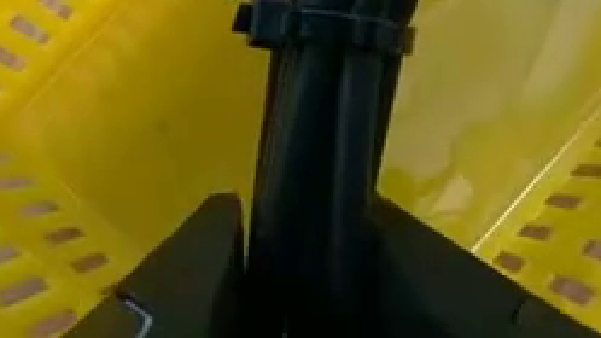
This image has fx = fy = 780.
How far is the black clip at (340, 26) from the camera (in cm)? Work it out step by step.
Physical size ~ 2.0 cm
Edge pixels: (235, 20), (413, 31)
Size in the image = sqrt((413 - 235)**2 + (31 - 20)**2) = 178 px
Distance from the camera = focal length * physical size / size in the image = 780 * 2.0 / 178 = 8.8 cm
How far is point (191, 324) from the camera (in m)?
0.068
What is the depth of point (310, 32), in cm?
8.5
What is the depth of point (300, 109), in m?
0.086
